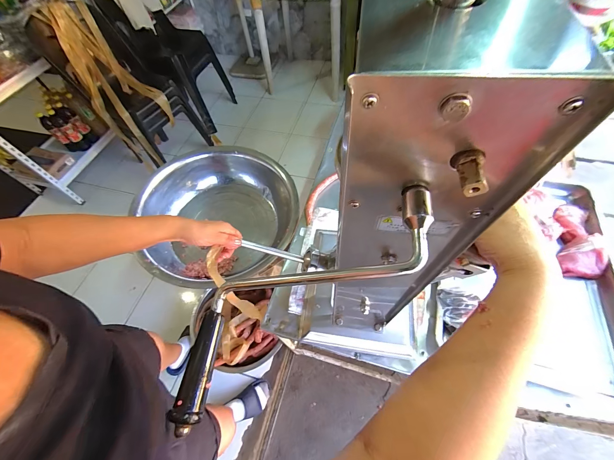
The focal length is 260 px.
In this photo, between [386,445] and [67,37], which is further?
[67,37]

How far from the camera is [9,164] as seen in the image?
147.8 cm

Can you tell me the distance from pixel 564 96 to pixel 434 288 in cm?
56.6

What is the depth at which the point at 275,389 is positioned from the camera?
117.9 cm

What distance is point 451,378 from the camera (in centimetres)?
22.7

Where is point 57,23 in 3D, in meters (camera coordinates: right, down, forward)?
(-1.208, -0.998, 1.277)

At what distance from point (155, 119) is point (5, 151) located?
2.406 feet

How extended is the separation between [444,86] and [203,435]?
0.709 meters

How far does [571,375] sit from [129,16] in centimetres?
250.5

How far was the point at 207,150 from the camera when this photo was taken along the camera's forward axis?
1089mm

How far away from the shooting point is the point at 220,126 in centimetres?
197.1

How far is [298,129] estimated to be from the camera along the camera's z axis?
6.302ft

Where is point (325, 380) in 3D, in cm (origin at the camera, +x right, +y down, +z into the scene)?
(8.3, 68.3, 119.7)

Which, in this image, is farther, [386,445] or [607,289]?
[607,289]

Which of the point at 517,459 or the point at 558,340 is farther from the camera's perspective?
the point at 517,459

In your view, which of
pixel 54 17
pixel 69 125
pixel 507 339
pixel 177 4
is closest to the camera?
pixel 507 339

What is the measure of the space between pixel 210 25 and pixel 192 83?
102.4 cm

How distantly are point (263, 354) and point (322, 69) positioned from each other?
2.246 meters

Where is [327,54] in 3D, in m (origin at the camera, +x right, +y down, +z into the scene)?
(0.176, -1.511, 2.269)

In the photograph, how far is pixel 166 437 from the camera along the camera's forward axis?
1.499 ft

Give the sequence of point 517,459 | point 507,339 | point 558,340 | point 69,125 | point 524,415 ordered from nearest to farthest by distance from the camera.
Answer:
1. point 507,339
2. point 524,415
3. point 558,340
4. point 517,459
5. point 69,125

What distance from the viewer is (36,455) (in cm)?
14.9

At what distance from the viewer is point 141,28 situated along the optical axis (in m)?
1.656
